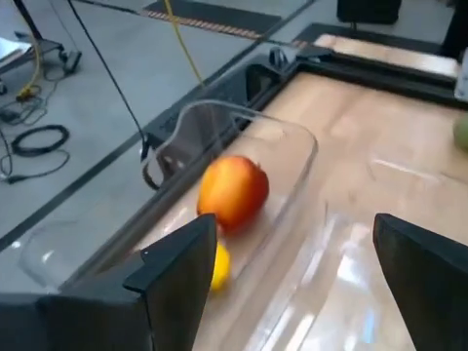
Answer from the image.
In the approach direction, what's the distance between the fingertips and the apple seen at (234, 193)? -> 209 millimeters
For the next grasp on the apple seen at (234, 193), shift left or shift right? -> left
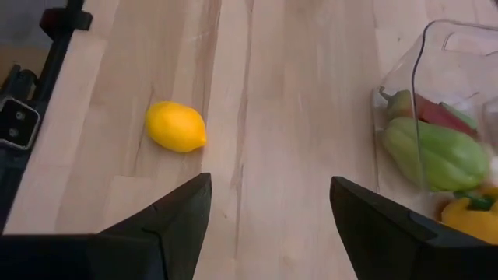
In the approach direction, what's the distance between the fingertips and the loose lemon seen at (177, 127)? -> 147 millimeters
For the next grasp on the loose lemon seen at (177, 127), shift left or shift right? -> left
